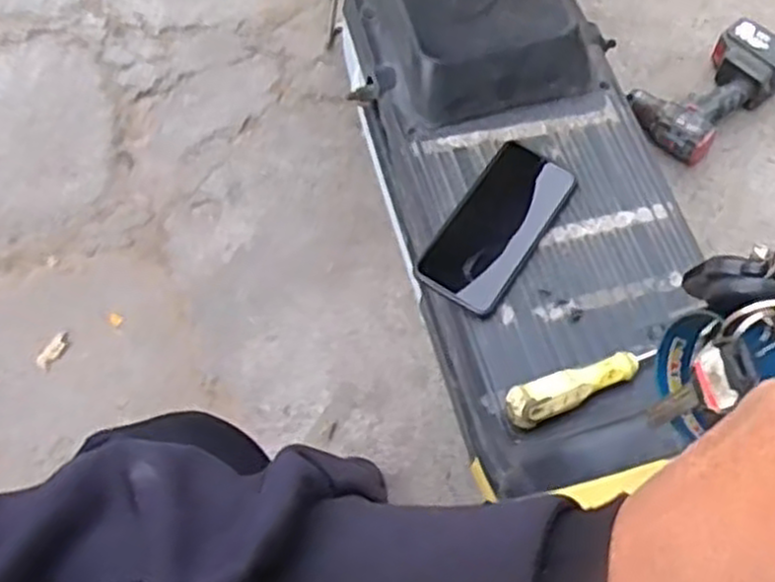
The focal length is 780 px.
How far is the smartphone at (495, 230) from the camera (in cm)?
68.6
